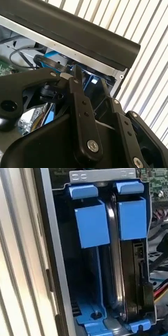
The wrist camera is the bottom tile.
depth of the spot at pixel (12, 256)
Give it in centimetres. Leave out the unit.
32.2
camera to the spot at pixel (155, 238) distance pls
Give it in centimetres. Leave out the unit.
33.5
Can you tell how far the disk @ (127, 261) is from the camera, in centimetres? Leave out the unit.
17.8
